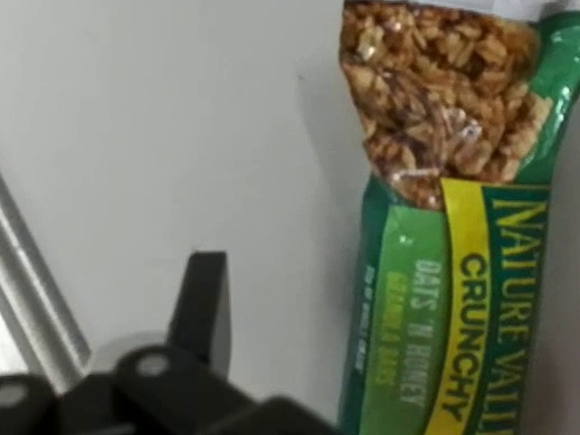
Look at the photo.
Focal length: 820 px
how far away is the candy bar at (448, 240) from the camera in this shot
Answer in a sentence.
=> The z-distance from the camera to the candy bar at (448, 240) is 16.5 cm.
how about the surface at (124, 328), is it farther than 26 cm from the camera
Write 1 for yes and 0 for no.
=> 0
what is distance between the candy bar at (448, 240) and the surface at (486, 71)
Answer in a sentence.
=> The real-world distance between the candy bar at (448, 240) and the surface at (486, 71) is approximately 3.6 cm.
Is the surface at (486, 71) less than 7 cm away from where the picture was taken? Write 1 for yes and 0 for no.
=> 0
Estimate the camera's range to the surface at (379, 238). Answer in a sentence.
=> Looking through the camera, the surface at (379, 238) is about 17.1 cm away.
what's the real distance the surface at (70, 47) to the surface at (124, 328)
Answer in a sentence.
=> The vector from the surface at (70, 47) to the surface at (124, 328) has a length of 6.8 cm.
